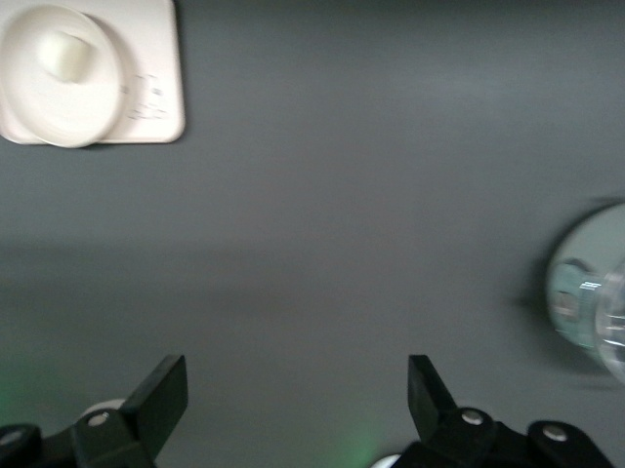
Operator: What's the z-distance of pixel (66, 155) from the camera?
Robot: about 60 centimeters
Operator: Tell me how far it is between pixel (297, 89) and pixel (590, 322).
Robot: about 50 centimeters
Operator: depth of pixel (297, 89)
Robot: about 55 centimeters
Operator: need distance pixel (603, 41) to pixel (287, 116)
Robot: about 44 centimeters
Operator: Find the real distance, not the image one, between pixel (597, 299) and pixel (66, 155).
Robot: about 79 centimeters
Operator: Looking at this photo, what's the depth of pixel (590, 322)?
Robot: about 48 centimeters
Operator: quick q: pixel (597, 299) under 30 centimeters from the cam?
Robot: no
